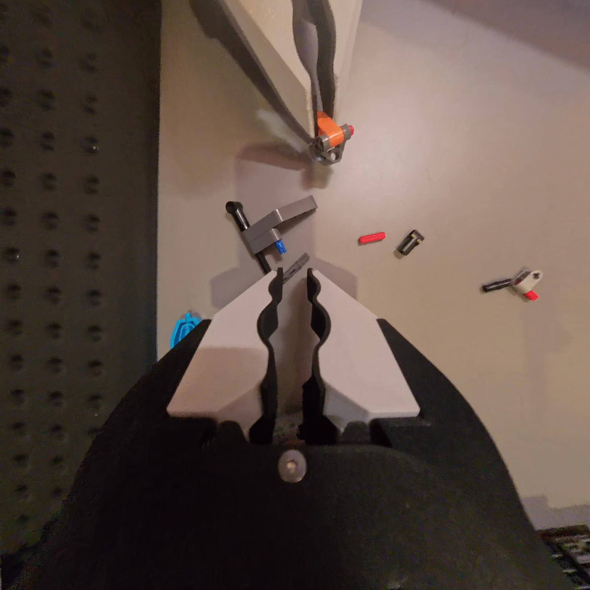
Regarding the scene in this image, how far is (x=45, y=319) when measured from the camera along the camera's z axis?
148mm

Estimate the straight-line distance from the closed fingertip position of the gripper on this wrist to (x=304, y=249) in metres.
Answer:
0.019

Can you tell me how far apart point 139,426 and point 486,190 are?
8.30 inches

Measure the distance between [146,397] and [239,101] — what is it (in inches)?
6.79

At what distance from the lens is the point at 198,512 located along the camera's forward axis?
43mm

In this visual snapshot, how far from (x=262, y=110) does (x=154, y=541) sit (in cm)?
19.3

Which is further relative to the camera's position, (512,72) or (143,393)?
(512,72)

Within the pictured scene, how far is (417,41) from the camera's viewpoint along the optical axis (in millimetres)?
150

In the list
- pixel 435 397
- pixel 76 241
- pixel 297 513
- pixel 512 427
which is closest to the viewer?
pixel 297 513

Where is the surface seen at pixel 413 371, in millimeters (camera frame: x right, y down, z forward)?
(36, 23, 74)

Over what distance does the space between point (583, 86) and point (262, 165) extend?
0.201 meters

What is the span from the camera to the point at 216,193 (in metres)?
0.160

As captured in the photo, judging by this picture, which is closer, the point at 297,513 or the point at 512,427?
the point at 297,513

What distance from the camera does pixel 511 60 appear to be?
0.150m

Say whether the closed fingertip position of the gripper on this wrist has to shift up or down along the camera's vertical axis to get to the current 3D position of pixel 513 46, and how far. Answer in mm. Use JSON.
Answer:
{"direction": "up", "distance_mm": 134}

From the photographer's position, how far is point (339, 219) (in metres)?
0.161

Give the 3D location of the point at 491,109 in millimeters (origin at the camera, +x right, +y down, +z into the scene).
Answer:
(121, -114, 153)

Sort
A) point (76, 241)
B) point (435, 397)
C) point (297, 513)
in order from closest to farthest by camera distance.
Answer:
point (297, 513) → point (435, 397) → point (76, 241)

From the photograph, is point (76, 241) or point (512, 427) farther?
point (512, 427)

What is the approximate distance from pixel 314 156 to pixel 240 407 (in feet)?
0.470

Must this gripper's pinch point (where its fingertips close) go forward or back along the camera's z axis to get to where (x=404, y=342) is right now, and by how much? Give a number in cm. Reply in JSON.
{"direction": "back", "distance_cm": 6.8}

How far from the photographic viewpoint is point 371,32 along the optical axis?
149 millimetres

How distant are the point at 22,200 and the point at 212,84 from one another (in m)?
0.130

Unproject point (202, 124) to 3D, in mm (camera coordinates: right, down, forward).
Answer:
(-58, -107, 156)

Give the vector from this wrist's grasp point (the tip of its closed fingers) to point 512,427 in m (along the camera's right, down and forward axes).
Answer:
(0.150, 0.107, 0.019)

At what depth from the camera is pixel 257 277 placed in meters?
0.165

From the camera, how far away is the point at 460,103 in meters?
0.153
